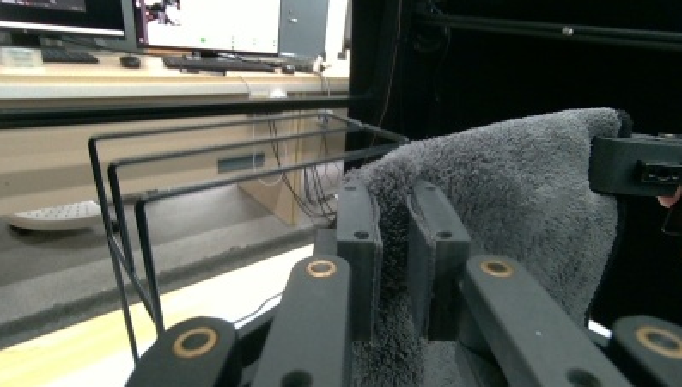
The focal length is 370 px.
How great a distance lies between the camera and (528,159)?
0.149 metres

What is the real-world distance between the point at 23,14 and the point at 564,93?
1.834 m

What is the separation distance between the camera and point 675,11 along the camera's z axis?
89.8 cm

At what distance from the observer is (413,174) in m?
0.114

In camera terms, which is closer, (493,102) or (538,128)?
(538,128)

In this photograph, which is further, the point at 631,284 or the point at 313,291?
the point at 631,284

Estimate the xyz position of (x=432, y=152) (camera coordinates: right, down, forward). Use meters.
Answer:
(0.030, -0.014, 0.122)

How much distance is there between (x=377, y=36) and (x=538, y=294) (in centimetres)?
151.3

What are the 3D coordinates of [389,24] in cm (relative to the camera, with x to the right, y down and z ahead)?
(18.3, -63.9, 139.9)

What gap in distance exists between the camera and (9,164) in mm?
1126

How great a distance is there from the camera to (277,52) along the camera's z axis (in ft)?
6.046

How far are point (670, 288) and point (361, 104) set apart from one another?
45.37 inches

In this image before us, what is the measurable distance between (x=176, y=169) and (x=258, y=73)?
20.73 inches

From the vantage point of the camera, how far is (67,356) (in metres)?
0.409

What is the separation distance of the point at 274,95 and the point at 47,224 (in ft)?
3.496

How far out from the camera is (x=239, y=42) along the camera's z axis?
171.9 centimetres

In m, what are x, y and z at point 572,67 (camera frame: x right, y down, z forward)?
(0.706, -0.382, 1.107)

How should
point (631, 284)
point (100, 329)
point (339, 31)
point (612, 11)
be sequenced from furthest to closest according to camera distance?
point (339, 31) → point (631, 284) → point (612, 11) → point (100, 329)

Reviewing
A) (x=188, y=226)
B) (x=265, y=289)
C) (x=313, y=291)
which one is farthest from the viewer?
(x=188, y=226)

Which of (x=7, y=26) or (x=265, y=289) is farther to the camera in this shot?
(x=7, y=26)

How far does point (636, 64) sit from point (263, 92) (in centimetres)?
122.9

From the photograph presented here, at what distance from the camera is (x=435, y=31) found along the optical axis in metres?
1.417

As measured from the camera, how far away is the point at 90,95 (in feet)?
3.726
